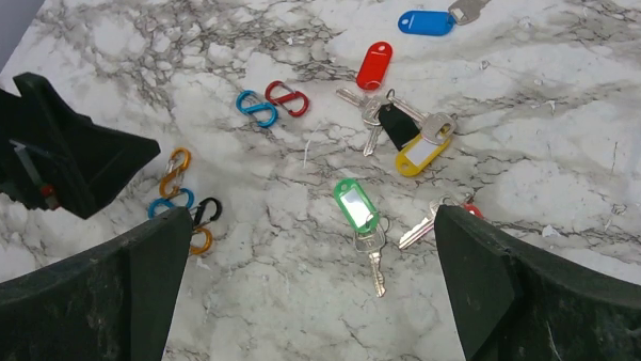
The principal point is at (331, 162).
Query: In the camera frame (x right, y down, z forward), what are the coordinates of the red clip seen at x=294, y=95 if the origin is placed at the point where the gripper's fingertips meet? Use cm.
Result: (-2.6, -7.8, 23.0)
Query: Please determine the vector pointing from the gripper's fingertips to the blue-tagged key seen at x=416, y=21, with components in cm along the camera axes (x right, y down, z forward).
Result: (7.9, -13.8, 20.8)
